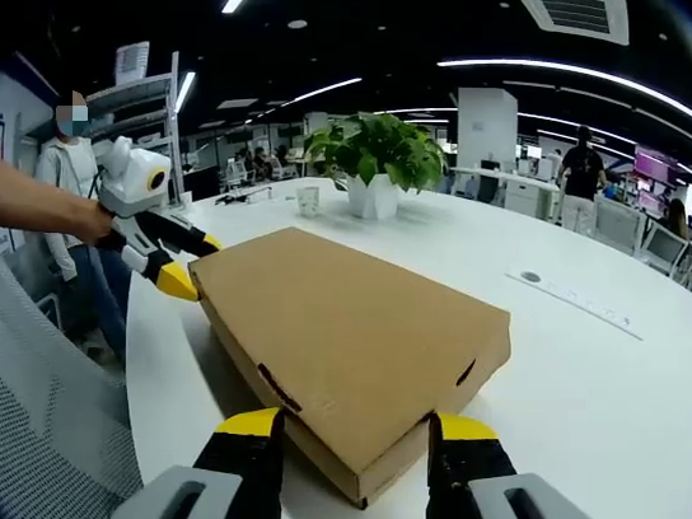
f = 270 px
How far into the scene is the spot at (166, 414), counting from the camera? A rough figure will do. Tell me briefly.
Approximately 7 inches.

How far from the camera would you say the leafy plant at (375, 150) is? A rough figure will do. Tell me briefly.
Around 24 inches.

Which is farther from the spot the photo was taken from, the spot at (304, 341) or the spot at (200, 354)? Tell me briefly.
The spot at (200, 354) is the farther one.

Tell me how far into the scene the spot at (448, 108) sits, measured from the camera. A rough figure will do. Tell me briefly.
201 inches from the camera.

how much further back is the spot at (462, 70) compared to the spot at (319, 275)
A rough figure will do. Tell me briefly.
138 inches behind.

